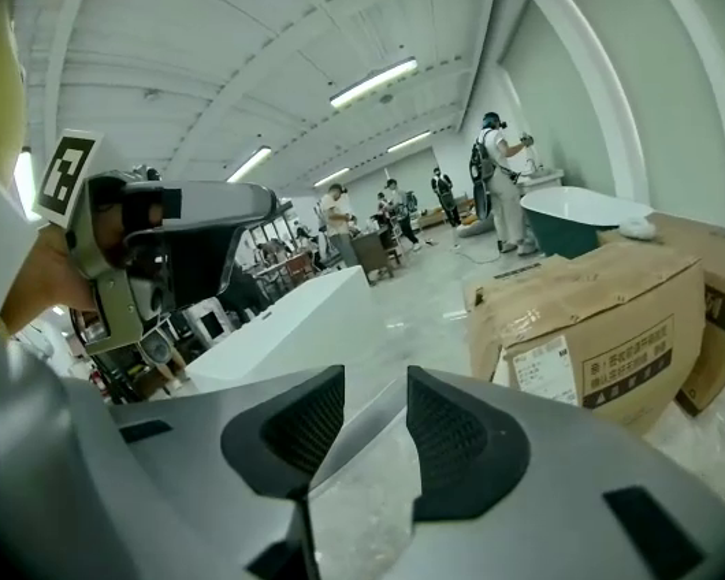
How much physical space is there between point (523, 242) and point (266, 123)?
3812mm

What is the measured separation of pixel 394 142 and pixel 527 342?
16.534ft

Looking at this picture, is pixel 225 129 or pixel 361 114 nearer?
pixel 225 129

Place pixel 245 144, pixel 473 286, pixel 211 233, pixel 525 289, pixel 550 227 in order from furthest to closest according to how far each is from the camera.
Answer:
pixel 245 144, pixel 550 227, pixel 473 286, pixel 525 289, pixel 211 233

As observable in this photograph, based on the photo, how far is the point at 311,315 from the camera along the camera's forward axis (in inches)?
46.52

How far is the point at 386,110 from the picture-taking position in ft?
9.77

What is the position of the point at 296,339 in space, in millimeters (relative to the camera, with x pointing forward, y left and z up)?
(1052, 344, -262)

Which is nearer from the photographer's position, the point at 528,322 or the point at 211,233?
the point at 211,233

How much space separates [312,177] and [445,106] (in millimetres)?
3541

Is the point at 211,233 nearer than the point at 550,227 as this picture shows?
Yes

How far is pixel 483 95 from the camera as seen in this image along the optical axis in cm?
225.2

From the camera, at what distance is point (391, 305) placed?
2181mm

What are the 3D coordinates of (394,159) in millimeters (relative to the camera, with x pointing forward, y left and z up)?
(4244, -736, 3064)

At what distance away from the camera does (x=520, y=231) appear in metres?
1.87

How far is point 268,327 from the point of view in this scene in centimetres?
123.2

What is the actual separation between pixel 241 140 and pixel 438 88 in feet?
11.47

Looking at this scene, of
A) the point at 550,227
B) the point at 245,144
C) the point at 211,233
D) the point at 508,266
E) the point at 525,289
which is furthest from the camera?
the point at 245,144

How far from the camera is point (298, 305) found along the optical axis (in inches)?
55.92

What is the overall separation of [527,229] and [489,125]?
4.124ft

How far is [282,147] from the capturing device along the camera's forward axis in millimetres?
3181

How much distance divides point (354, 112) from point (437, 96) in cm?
170.7

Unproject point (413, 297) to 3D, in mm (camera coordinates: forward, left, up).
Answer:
(2159, -544, -85)

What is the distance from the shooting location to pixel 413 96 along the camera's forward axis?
2.69m
